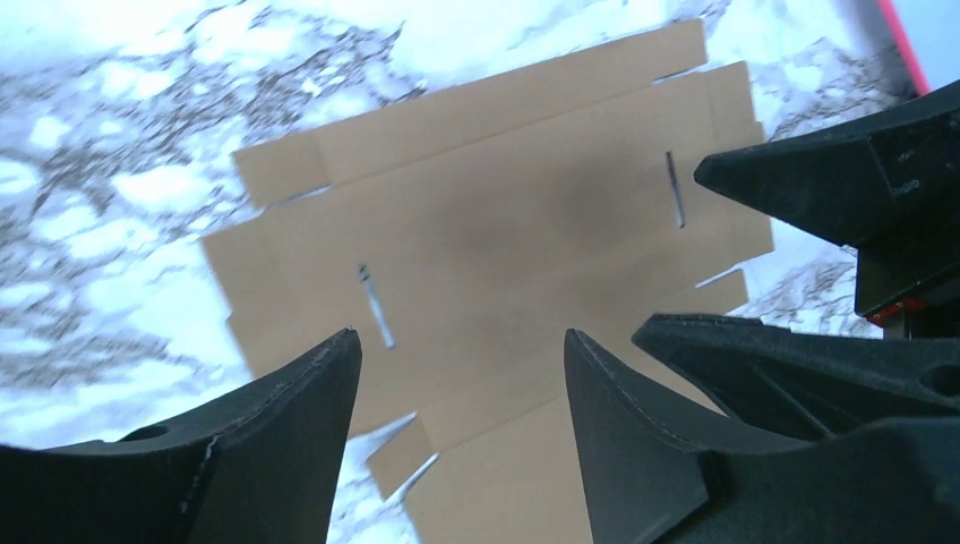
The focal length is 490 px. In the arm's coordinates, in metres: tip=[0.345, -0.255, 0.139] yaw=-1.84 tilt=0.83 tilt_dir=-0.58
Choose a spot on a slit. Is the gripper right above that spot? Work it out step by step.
Slit: at (361, 269)
Going straight down, the gripper lands at: (399, 292)
Gap right in the picture ≈ -0.020 m
Gap up in the picture ≈ 0.013 m
Picture right, in the arm's axes = (cos(yaw), sin(yaw)) = (cos(-1.84), sin(-1.84)) = (-0.266, -0.964)
Picture up, in the arm's axes = (-sin(yaw), cos(yaw)) = (0.964, -0.266)
Move = gap right × picture right + gap up × picture up = -0.020 × (-0.266, -0.964) + 0.013 × (0.964, -0.266) = (0.018, 0.016) m
Target = tip + move = (0.345, -0.255) + (0.018, 0.016) = (0.363, -0.239) m
Length of the move = √(0.018² + 0.016²) = 0.024 m
Lined up (within 0.02 m)? 0.024 ≥ 0.02, so no
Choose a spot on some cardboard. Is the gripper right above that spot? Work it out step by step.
Cardboard: at (498, 206)
Going straight down, the gripper lands at: (399, 292)
Gap right in the picture ≈ 0.056 m
Gap up in the picture ≈ 0.046 m
Picture right, in the arm's axes = (cos(yaw), sin(yaw)) = (cos(-1.84), sin(-1.84)) = (-0.266, -0.964)
Picture up, in the arm's axes = (-sin(yaw), cos(yaw)) = (0.964, -0.266)
Move = gap right × picture right + gap up × picture up = 0.056 × (-0.266, -0.964) + 0.046 × (0.964, -0.266) = (0.029, -0.066) m
Target = tip + move = (0.345, -0.255) + (0.029, -0.066) = (0.374, -0.321) m
Length of the move = √(0.029² + (-0.066)²) = 0.072 m
Lined up (within 0.02 m)? 0.072 ≥ 0.02, so no
